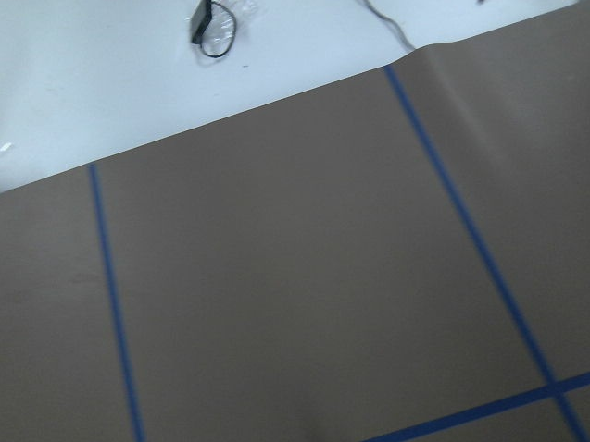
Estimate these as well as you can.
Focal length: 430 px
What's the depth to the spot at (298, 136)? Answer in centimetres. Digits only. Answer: 53.1
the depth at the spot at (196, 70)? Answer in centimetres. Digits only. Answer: 60.0
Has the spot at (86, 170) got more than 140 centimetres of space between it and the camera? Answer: No.
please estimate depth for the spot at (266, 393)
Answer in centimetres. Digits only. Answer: 45.6
